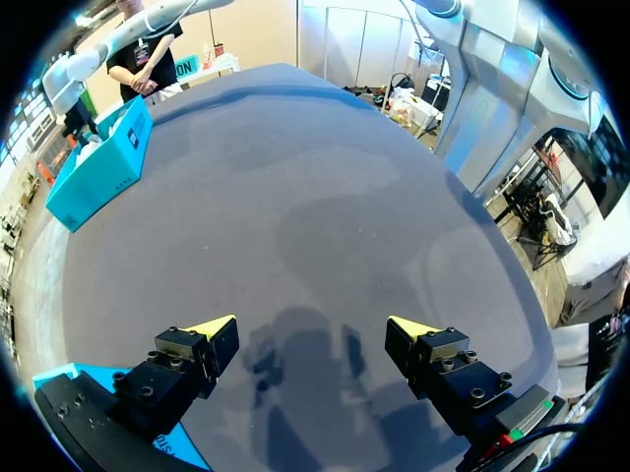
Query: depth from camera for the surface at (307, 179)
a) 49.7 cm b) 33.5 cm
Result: b
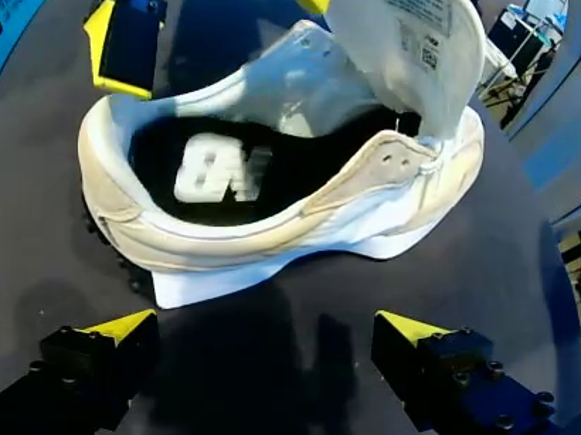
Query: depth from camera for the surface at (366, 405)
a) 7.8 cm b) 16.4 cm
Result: b
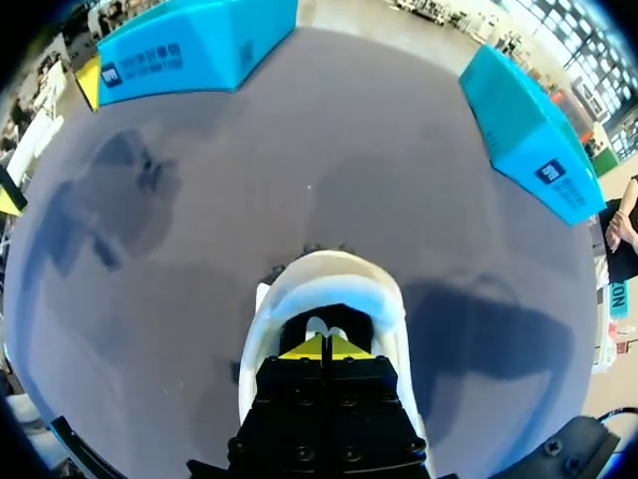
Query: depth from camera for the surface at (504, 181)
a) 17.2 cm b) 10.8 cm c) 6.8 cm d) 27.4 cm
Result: d
